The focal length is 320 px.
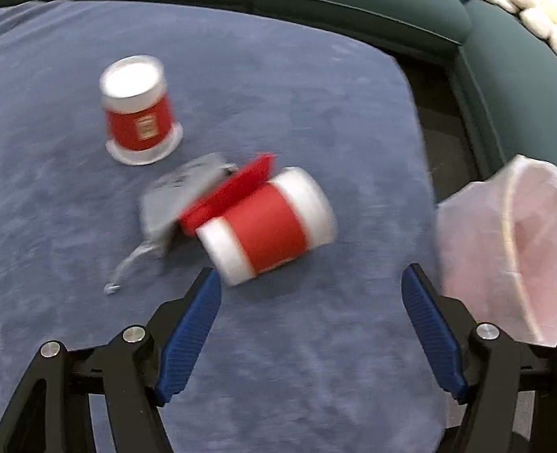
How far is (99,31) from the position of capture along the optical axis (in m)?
0.35

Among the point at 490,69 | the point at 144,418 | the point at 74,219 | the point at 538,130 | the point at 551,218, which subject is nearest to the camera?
the point at 144,418

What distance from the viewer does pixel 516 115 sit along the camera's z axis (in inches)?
23.02

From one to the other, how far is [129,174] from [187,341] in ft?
0.79

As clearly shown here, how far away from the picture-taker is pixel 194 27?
382 millimetres

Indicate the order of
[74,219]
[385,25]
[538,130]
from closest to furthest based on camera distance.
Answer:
[74,219], [538,130], [385,25]

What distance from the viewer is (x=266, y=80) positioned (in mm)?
362

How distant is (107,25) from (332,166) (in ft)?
1.30

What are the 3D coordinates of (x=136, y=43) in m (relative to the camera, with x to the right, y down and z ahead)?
(-0.202, -0.239, 0.350)

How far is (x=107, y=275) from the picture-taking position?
244mm

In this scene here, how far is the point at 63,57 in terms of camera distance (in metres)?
0.32

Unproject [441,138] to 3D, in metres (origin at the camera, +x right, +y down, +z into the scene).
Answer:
(0.594, -0.312, 1.017)

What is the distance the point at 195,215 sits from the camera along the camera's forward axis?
23.7cm

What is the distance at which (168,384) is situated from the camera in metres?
0.07

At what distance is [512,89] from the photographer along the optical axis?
60.8cm

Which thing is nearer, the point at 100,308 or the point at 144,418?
the point at 144,418

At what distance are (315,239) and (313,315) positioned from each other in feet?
0.23

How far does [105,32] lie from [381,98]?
16.40 inches

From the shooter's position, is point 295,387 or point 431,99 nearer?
point 295,387

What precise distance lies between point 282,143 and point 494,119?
656mm

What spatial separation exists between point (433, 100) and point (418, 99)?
7.9cm

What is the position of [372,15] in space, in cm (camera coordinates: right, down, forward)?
(26.5, -60.9, 74.5)

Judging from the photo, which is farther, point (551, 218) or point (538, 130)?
point (538, 130)
